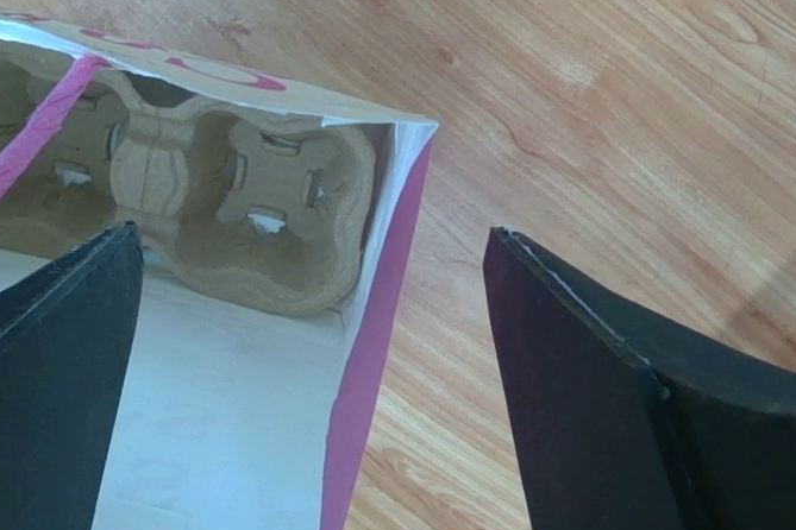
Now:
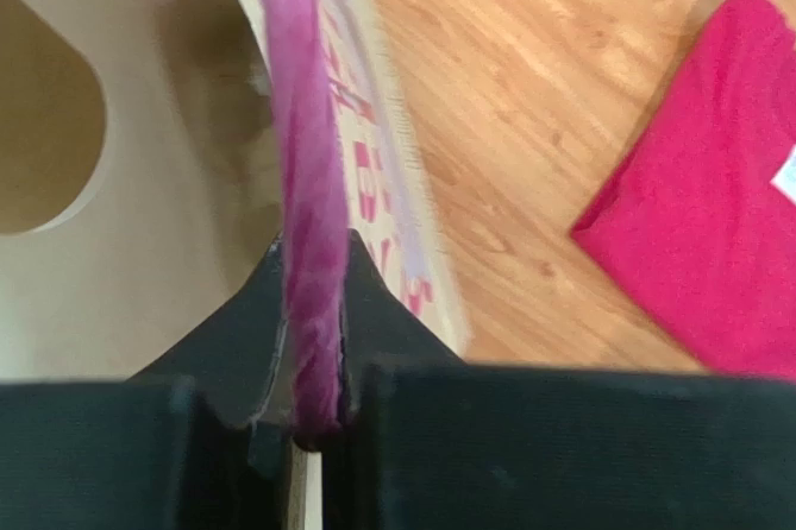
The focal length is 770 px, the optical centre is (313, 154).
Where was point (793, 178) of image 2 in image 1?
out of view
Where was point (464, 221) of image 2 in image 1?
[705, 3]
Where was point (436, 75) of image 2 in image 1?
out of view
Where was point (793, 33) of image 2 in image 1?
out of view
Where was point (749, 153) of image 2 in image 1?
out of view
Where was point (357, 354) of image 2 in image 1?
on the gripper
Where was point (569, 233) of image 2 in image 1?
out of view
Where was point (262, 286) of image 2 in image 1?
on the gripper
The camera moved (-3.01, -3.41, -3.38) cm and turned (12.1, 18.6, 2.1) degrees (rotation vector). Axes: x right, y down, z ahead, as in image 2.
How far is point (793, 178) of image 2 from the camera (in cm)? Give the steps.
Same point in image 1: out of view, so can't triangulate
Depth ≈ 50.7 cm
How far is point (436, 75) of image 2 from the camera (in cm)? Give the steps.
Same point in image 1: out of view, so can't triangulate
Depth ≈ 47.8 cm
